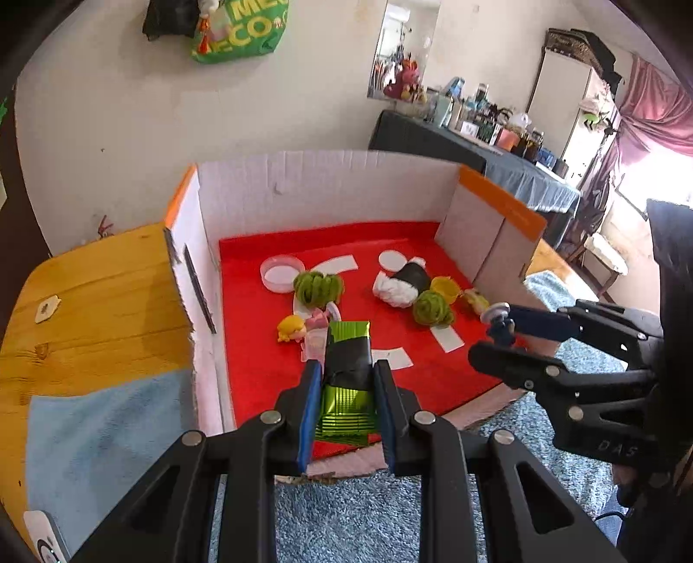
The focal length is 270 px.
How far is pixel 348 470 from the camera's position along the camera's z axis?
0.112 metres

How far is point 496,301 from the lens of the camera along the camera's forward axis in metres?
0.252

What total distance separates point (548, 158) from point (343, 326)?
1830 millimetres

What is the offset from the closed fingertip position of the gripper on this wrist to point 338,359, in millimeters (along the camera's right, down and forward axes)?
(-4, -8, -10)

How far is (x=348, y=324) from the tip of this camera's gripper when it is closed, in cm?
2.3

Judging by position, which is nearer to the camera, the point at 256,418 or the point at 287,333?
the point at 256,418

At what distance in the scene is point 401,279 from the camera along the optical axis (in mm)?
241

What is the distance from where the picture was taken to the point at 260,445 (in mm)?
65

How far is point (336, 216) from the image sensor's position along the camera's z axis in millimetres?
263

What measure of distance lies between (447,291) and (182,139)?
1.161 m

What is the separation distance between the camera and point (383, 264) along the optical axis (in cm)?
28.0

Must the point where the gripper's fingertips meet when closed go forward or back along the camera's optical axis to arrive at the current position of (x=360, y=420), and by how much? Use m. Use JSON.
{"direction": "back", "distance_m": 0.026}

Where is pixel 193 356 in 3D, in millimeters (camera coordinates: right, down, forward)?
(-86, 31, 129)

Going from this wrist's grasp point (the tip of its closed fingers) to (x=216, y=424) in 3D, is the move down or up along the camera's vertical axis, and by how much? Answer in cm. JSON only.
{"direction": "down", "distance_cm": 3.8}

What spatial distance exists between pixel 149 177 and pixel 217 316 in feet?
3.709

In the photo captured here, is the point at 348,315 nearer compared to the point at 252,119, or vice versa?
the point at 348,315

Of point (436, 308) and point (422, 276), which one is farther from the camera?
point (422, 276)

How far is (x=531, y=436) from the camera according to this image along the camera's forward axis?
0.541ft

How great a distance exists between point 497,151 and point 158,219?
1.567 metres

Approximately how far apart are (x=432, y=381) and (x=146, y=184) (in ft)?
4.253

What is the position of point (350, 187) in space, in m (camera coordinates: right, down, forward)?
(0.003, -0.112, 0.245)

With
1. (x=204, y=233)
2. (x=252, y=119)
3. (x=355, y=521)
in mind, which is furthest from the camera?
(x=252, y=119)

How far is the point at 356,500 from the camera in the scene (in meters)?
0.132

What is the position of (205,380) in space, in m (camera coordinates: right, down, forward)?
(-0.084, 0.047, 0.136)

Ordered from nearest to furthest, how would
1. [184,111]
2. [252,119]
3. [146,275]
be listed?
[146,275] < [184,111] < [252,119]

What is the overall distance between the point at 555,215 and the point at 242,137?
5.920 feet

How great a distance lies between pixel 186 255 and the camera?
142 mm
